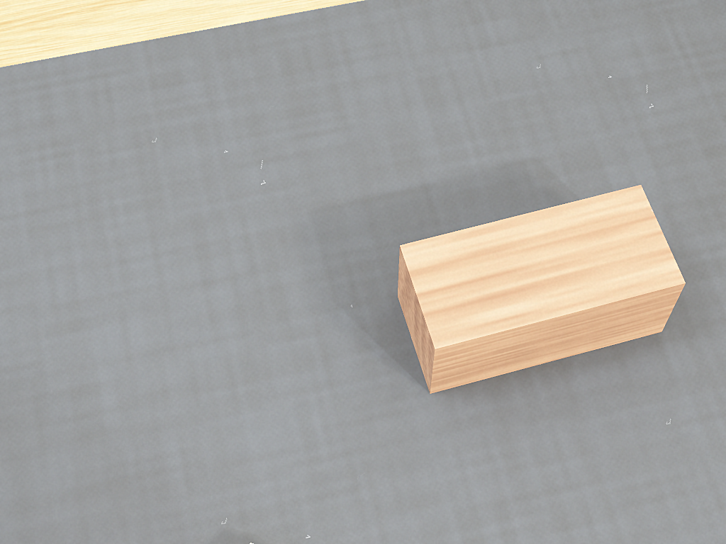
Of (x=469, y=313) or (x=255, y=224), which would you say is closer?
(x=469, y=313)

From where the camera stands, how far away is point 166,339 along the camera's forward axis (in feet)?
1.460

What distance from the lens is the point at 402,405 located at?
1.421 feet

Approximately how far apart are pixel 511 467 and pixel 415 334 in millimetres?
56

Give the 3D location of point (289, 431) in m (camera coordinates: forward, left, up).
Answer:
(0.429, 0.025, -0.055)

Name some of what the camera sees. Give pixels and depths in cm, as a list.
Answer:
- block (537, 287): 41.1 cm

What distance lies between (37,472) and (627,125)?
25.4 centimetres

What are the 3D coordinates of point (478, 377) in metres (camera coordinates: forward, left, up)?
(0.435, -0.040, -0.037)

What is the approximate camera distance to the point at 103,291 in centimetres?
45.4

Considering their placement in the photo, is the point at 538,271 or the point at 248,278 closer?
the point at 538,271

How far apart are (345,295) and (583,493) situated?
0.109 metres

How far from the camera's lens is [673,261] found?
41.6 centimetres

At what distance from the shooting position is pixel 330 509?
0.416 meters

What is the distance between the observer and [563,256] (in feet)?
1.368

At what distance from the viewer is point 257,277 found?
0.456m

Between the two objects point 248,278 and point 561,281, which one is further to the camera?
point 248,278

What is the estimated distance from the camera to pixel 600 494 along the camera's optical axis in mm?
418

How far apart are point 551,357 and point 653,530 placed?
0.221 ft
